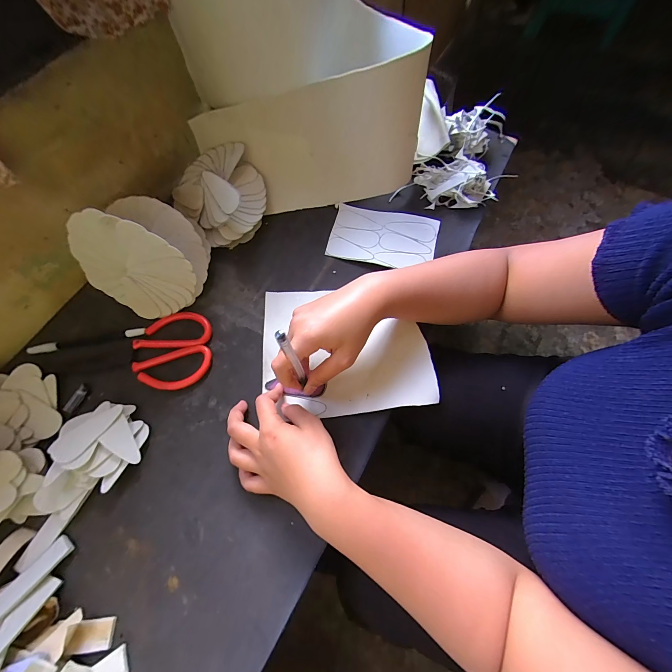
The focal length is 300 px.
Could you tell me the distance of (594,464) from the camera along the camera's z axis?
0.743ft

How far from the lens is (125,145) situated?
0.394 m

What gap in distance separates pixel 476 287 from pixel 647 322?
0.138 m

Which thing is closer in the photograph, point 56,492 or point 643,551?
point 643,551

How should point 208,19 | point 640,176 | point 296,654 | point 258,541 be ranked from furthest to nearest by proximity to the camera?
point 640,176 → point 296,654 → point 208,19 → point 258,541

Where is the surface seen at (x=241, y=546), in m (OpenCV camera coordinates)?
(-0.091, 0.204, 0.286)

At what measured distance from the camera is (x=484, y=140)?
0.446 m

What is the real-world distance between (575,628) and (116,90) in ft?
2.227

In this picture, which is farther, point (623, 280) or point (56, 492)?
point (56, 492)

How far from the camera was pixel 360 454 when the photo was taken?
0.322 m

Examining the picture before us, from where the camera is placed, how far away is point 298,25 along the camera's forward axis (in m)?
0.402

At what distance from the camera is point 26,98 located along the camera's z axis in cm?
29.7

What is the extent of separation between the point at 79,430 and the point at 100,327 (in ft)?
0.446

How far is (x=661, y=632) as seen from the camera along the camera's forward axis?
159mm

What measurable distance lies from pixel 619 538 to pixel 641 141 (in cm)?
153.2

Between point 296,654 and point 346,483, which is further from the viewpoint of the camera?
point 296,654

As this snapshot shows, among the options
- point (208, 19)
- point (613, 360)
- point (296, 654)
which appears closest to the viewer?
point (613, 360)

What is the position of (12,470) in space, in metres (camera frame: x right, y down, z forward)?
(-0.329, 0.136, 0.300)

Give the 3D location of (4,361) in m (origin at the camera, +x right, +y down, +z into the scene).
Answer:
(-0.410, 0.031, 0.365)

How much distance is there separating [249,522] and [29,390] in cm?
30.2

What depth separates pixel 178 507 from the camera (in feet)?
0.992

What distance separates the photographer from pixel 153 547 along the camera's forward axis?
28.8cm

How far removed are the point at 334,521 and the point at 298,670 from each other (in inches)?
22.60
